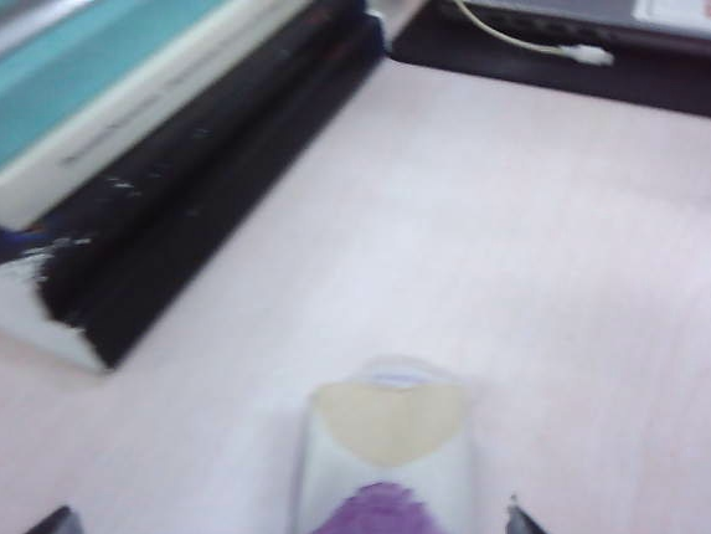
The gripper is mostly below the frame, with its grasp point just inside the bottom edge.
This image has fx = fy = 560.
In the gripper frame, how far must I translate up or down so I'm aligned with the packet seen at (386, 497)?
51mm down

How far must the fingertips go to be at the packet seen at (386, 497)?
about 75mm

